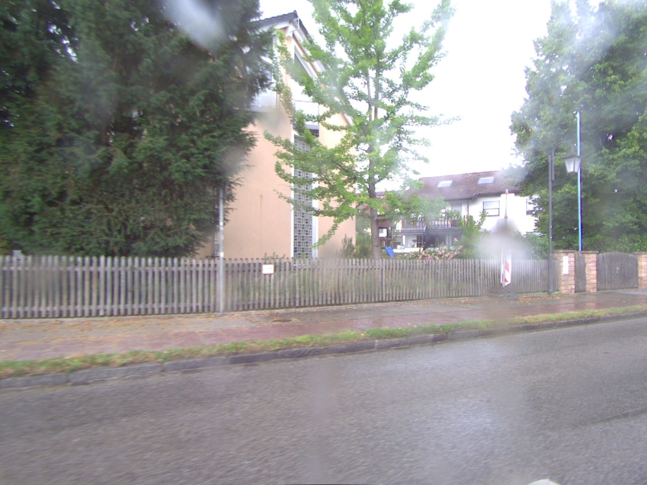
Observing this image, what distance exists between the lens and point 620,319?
8.48 meters

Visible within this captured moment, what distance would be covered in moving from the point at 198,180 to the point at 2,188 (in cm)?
301

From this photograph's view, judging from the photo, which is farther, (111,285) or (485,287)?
(485,287)

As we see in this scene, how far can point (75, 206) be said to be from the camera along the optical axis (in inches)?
269

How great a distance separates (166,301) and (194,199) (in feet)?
6.11

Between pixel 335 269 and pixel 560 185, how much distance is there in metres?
12.6

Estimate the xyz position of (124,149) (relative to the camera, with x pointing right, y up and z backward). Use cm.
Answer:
(-357, 160, -721)

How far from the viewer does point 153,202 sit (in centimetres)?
718

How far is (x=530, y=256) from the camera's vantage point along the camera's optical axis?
430 inches

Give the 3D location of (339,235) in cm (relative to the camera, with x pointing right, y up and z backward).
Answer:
(78, 33, -1982)

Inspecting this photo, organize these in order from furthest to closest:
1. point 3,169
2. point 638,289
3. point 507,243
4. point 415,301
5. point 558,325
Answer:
point 638,289 > point 507,243 > point 415,301 > point 558,325 > point 3,169

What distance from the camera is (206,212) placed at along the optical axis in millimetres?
8224

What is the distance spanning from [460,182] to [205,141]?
35.8 m

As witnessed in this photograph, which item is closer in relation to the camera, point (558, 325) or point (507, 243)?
point (558, 325)

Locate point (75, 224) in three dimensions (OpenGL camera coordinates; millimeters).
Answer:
(-4282, 294, -6933)

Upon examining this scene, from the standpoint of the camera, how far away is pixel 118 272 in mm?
6986

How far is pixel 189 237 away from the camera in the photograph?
8063mm

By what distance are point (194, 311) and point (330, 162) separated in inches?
183

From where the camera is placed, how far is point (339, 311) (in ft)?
28.1

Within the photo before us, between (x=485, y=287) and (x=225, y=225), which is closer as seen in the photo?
(x=485, y=287)

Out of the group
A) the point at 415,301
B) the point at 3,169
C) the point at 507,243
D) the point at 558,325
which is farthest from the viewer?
the point at 507,243

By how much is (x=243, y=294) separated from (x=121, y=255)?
9.39 ft

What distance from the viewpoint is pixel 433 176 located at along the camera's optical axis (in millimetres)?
43468
